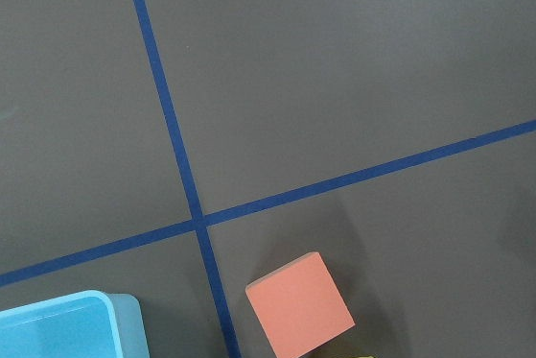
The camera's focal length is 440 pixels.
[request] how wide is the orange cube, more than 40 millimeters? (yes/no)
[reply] yes
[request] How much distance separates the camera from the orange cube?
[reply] about 330 millimeters
